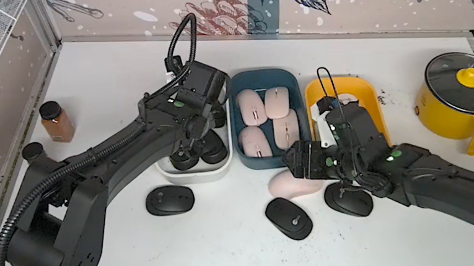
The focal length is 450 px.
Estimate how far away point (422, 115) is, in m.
1.041
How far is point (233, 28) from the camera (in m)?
1.266
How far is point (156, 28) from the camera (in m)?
1.262
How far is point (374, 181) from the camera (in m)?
0.641
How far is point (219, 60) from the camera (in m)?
1.245
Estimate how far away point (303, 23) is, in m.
1.249
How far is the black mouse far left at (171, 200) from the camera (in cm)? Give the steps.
Opposite edges: (147, 200), (195, 200)
Real span ≈ 9.7 cm
Apparent span = 195 - 147 = 48 px
Distance from the camera = focal length × real span / apparent span = 450 × 9.7 / 48 = 90.9 cm
